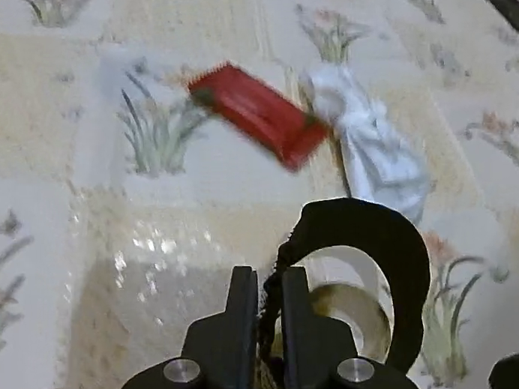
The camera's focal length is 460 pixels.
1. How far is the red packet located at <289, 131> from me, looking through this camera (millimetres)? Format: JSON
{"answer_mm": 230}
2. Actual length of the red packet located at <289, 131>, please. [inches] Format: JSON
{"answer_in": 2.7}
